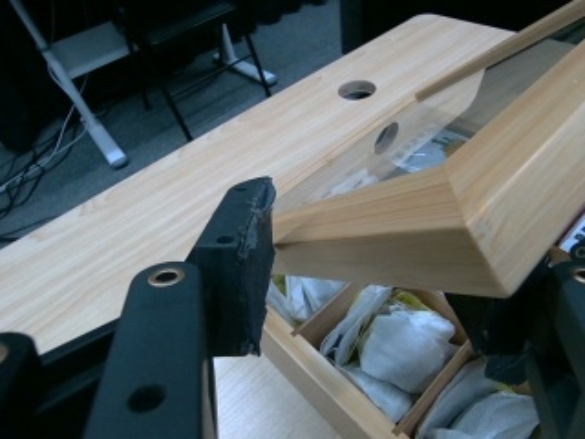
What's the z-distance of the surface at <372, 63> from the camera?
Depth: 55.2 cm.

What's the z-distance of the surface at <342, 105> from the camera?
I'd estimate 49.1 cm.

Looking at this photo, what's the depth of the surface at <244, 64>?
Depth: 206.3 cm.

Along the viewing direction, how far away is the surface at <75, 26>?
180.3 cm, roughly.

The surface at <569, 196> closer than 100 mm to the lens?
yes

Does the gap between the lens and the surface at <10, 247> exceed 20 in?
no

